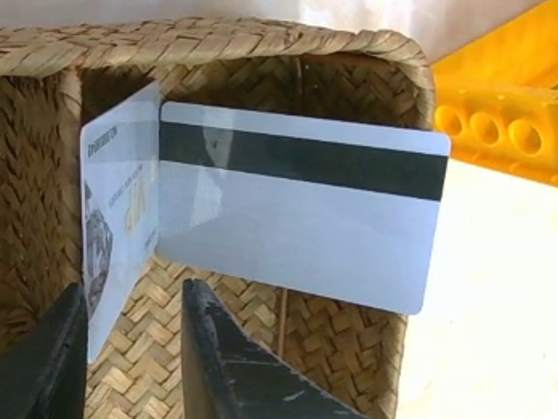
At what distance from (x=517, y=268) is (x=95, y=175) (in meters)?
0.24

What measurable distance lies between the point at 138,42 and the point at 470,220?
0.20 m

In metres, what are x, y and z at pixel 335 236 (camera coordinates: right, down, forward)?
(0.016, 0.008, 0.211)

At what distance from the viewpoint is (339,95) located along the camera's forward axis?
0.23m

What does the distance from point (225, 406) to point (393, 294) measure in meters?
0.13

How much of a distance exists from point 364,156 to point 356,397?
8.5 centimetres

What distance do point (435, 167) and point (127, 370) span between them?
124 mm

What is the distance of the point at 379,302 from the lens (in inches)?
8.40

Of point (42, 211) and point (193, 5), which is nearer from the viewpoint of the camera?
point (42, 211)

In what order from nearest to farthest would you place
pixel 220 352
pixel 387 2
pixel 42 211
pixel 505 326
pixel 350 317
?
pixel 220 352 → pixel 42 211 → pixel 350 317 → pixel 387 2 → pixel 505 326

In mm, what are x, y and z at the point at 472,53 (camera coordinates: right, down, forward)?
(72, -60, 285)

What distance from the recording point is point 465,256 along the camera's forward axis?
0.32 meters

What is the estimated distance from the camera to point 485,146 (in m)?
0.26

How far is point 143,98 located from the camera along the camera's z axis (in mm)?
194

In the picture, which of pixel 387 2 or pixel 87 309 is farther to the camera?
pixel 387 2

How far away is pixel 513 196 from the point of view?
0.33 meters

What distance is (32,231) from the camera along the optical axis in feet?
0.60

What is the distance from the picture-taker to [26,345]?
100 millimetres

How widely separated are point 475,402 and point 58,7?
0.894ft

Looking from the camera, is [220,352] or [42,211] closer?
[220,352]

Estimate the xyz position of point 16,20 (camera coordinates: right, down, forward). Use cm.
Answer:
(-7.4, -5.4, 18.8)

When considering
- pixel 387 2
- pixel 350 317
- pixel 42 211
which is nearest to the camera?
pixel 42 211

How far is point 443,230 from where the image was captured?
30.9 cm
